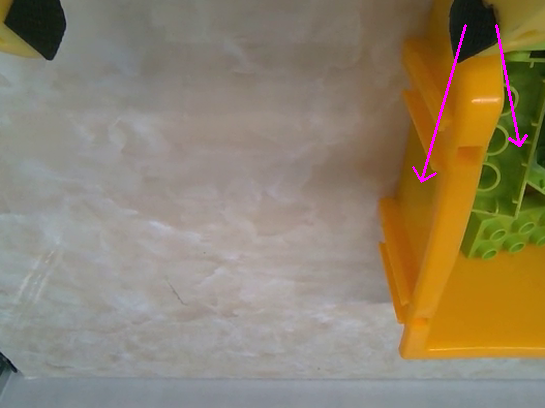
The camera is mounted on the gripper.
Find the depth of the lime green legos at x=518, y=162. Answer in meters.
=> 0.172
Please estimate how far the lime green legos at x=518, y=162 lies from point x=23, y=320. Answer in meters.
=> 0.363
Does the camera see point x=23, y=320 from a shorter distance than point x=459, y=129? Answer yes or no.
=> No.
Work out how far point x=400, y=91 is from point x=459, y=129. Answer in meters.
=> 0.081
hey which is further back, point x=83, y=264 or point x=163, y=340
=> point x=163, y=340
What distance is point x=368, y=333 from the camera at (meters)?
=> 0.337
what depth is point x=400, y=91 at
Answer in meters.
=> 0.186
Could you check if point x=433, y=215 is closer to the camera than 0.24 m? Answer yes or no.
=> Yes.
